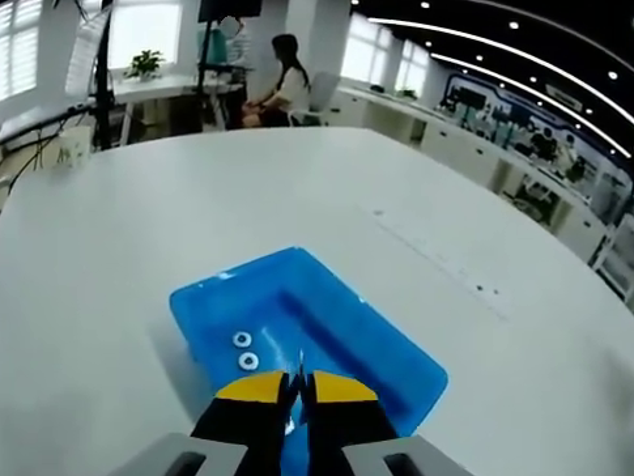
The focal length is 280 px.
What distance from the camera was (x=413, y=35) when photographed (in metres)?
4.85

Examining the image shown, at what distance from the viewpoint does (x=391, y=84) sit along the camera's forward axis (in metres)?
5.47

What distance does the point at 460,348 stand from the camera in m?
0.24

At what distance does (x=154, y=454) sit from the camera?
0.136 feet

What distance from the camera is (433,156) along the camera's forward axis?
2.39 meters

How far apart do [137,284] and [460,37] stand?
6467 mm

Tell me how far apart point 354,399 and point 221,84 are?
2194 mm

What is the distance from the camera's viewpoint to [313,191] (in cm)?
45.5

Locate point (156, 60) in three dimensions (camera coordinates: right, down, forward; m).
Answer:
(-1.589, -1.824, 2.027)

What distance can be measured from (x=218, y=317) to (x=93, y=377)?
119mm

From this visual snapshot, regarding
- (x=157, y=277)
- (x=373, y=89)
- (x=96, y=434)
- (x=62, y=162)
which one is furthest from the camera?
(x=373, y=89)

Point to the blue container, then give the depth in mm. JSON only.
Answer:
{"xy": [383, 361], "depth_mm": 190}

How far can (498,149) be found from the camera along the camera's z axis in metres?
2.25

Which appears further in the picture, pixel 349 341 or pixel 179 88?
pixel 179 88

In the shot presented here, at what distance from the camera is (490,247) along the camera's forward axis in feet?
1.44

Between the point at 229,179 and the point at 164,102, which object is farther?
the point at 164,102

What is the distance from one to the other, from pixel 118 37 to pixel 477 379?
459.6 cm

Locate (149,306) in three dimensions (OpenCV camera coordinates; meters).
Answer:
(-0.147, 0.061, 0.207)

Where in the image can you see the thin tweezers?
[301, 364]
